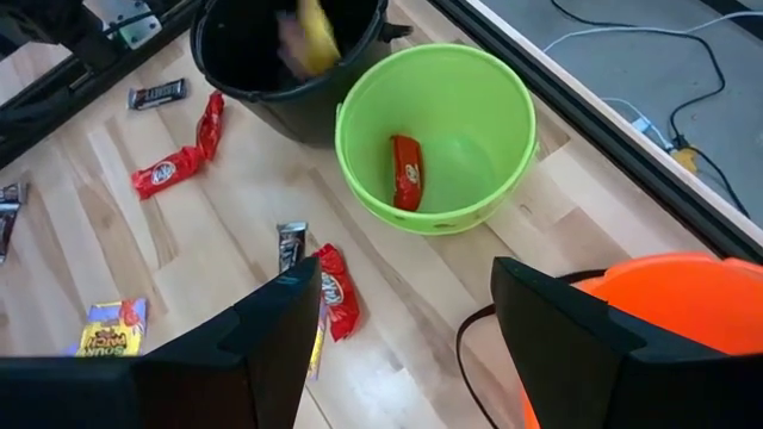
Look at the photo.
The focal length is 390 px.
From the camera's perspective, does the hand sit right or left of the green bucket seen at (435, 143)?
Answer: left
Would a straight-line move of 10 centimeters from the gripper's fingertips be enough to reach the red bar?
Answer: no
Looking at this image, if the gripper moves 60 centimeters forward, will the fingertips travel beyond the green bucket seen at (435, 143)?
Answer: yes
